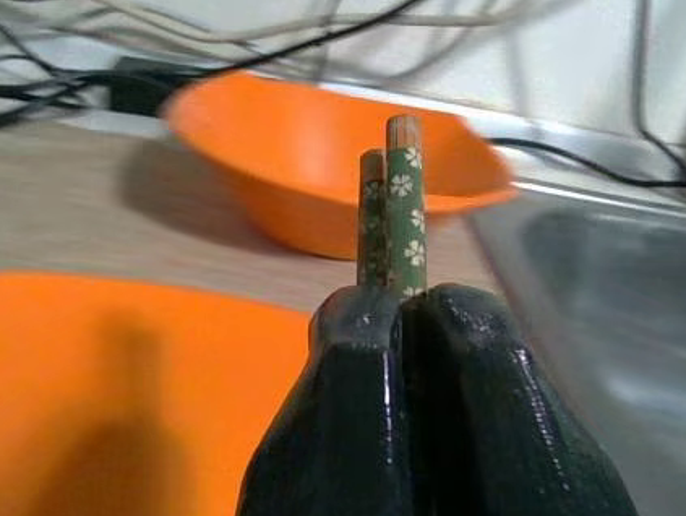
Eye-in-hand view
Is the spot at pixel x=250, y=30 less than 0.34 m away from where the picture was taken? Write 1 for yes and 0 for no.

0

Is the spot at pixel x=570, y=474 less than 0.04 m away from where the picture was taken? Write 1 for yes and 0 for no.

0

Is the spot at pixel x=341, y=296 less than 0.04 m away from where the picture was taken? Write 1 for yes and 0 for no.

0

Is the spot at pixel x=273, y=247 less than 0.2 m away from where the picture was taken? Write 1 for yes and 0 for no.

0

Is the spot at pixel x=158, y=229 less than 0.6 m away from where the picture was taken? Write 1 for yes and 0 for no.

1

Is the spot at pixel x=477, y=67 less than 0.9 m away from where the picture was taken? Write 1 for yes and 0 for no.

1

